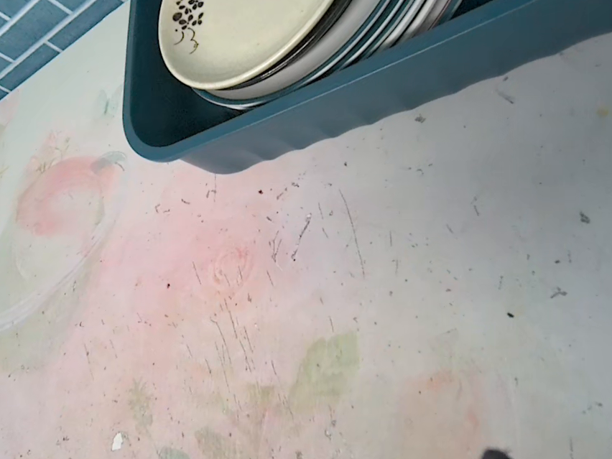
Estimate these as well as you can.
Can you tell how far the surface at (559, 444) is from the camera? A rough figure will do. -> approx. 0.21 m
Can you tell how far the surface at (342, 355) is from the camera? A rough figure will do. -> approx. 0.27 m
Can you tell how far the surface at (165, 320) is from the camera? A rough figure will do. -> approx. 0.34 m
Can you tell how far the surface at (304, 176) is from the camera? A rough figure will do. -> approx. 0.31 m
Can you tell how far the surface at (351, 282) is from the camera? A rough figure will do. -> approx. 0.27 m
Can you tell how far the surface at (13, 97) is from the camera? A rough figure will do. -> approx. 0.57 m
